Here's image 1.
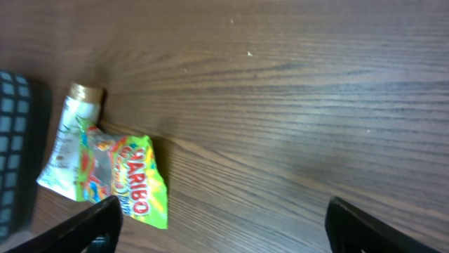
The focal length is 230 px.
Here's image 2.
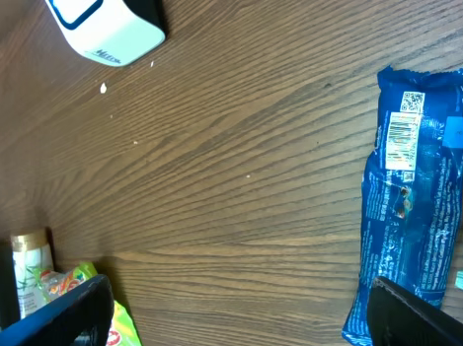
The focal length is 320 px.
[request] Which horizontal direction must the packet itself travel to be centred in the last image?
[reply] left
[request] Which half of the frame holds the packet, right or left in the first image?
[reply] left
